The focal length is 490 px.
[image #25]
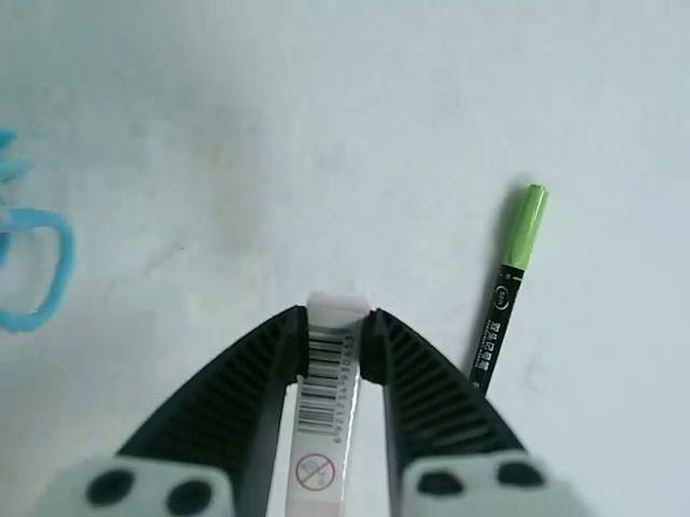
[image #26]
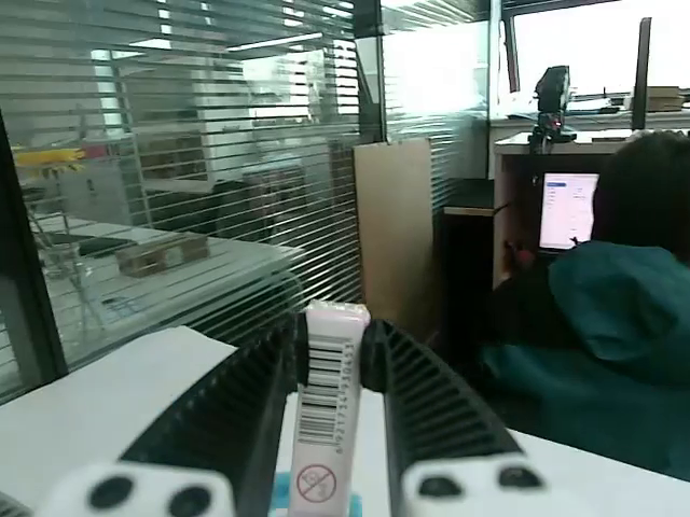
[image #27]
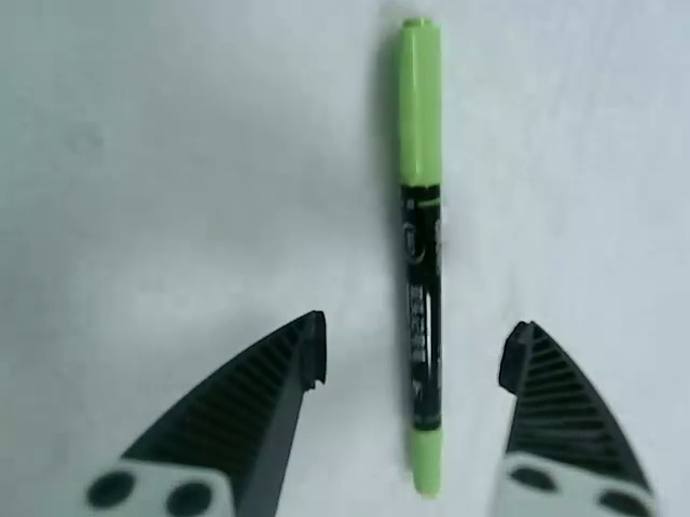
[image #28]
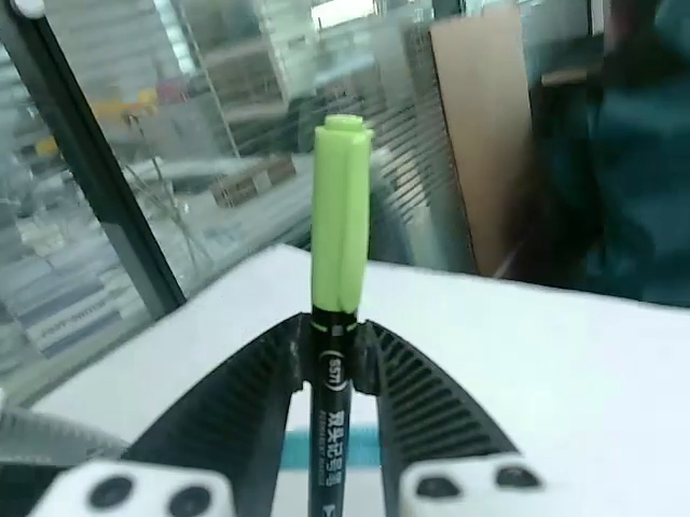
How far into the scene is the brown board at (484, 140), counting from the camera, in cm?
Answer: About 112.7 cm
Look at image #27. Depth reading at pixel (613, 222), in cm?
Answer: About 15.7 cm
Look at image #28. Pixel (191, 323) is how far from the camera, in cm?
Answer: About 62.3 cm
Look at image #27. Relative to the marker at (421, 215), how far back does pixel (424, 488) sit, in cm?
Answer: About 3.3 cm
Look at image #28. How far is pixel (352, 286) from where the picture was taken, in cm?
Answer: About 12.4 cm
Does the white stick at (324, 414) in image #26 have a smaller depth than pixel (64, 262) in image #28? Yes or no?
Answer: Yes
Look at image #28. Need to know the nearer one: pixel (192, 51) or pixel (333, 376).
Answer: Pixel (333, 376)
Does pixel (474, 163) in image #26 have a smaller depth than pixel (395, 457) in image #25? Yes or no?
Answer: No
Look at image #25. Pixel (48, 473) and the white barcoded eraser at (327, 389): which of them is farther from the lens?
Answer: Pixel (48, 473)
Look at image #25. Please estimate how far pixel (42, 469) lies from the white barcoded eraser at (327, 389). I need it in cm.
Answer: About 16.4 cm
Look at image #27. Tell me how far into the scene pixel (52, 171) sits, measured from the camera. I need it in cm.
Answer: About 15.6 cm
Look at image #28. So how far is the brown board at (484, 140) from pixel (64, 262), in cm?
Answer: About 89.4 cm
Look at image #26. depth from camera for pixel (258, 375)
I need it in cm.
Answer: About 10.7 cm
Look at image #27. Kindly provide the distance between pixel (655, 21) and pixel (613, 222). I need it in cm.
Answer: About 6.0 cm
